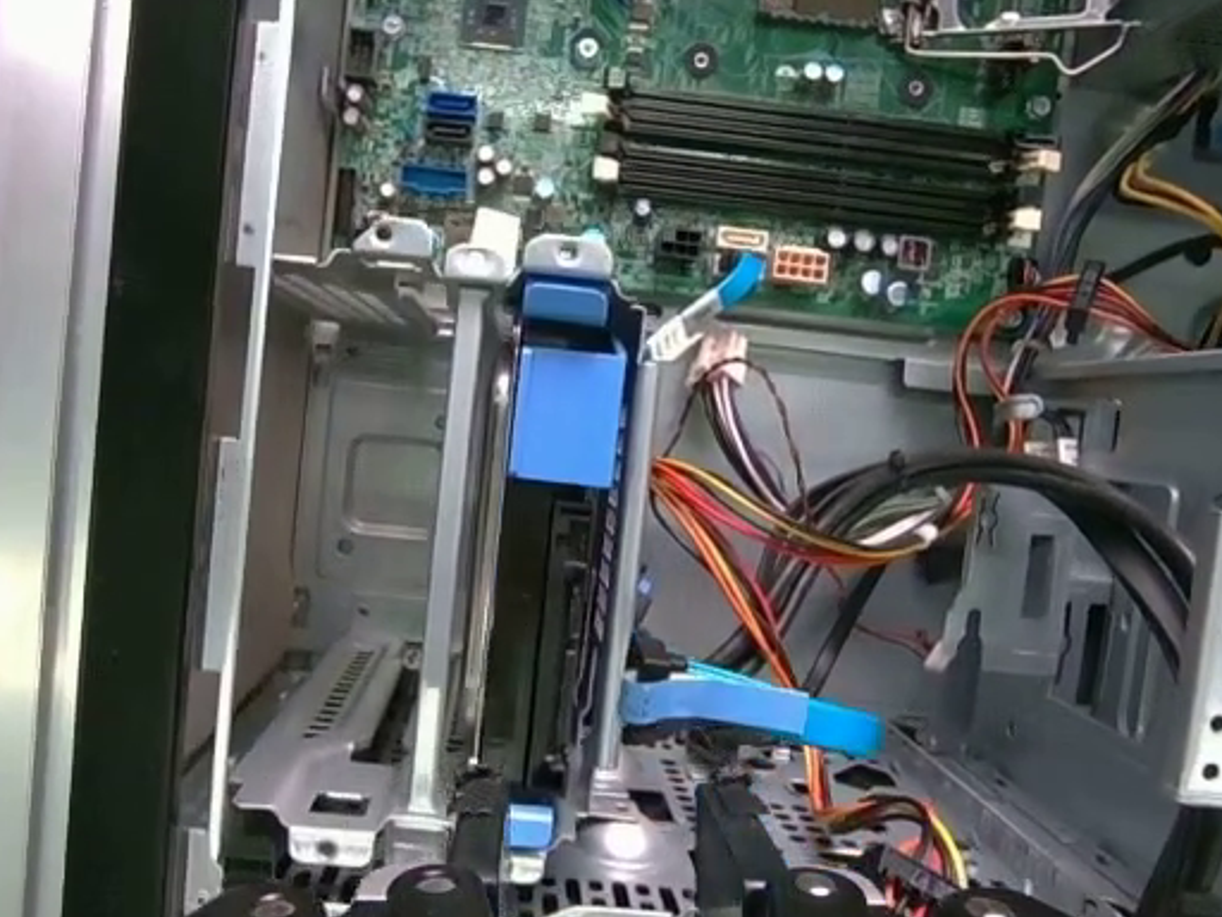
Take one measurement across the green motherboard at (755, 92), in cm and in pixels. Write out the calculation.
Physical size ≈ 24.4 cm
Endpoints: (347, 53), (1051, 121)
Size in pixels = √((1051 - 347)² + (121 - 53)²) = 707 px
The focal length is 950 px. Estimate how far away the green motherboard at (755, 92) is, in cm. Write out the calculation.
Distance from the camera = focal length · physical size / size in pixels = 950 · 24.4 / 707 = 32.8 cm
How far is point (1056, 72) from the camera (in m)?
0.32
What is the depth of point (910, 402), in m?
0.35
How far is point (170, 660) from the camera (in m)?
0.17
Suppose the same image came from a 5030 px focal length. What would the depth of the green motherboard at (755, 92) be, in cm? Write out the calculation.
Distance from the camera = focal length · physical size / size in pixels = 5030 · 24.4 / 707 = 173.6 cm
